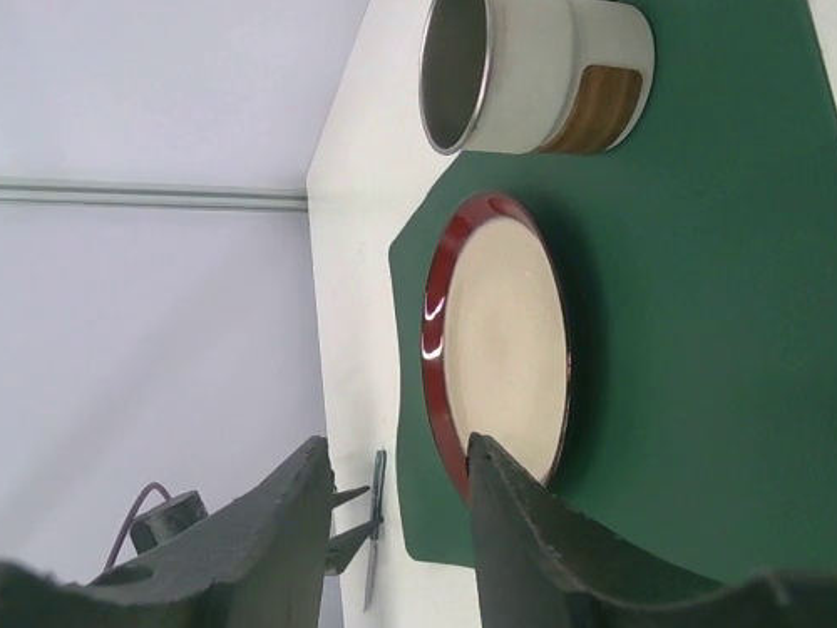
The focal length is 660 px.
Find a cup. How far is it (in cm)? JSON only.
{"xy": [533, 66], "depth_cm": 25.5}
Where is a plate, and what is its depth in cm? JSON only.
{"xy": [496, 359], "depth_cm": 41.1}
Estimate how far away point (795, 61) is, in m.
0.216
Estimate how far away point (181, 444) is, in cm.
96.9
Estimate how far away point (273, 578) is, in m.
0.084
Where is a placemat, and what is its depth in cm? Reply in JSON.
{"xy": [749, 439], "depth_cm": 24.1}
